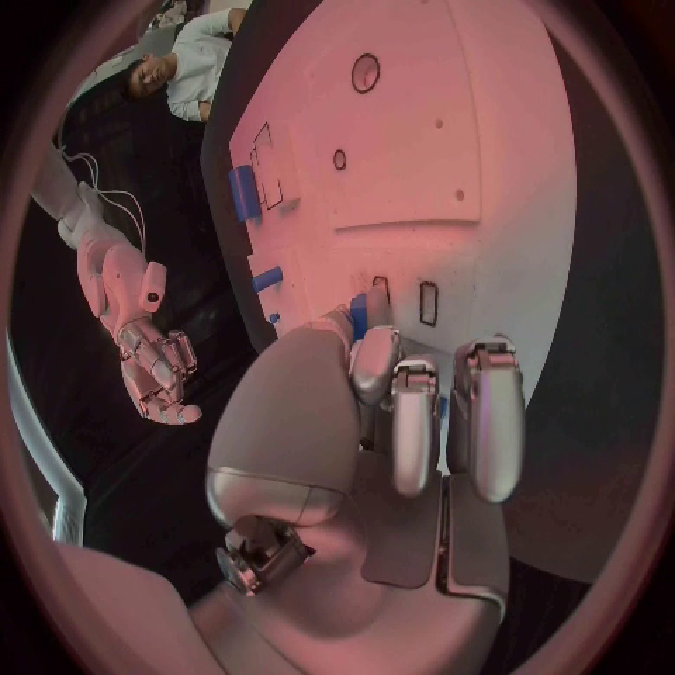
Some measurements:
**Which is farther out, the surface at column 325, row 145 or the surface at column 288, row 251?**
Depth comparison of the surface at column 325, row 145 and the surface at column 288, row 251: the farther is the surface at column 288, row 251.

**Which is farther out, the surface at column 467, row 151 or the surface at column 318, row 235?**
Depth comparison of the surface at column 467, row 151 and the surface at column 318, row 235: the farther is the surface at column 318, row 235.

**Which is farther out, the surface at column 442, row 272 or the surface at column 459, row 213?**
Depth comparison of the surface at column 442, row 272 and the surface at column 459, row 213: the farther is the surface at column 442, row 272.

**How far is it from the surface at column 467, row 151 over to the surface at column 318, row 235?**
The distance separating the surface at column 467, row 151 and the surface at column 318, row 235 is roughly 0.137 meters.

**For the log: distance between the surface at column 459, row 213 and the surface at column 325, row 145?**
Measured point to point, the surface at column 459, row 213 and the surface at column 325, row 145 are 0.102 meters apart.

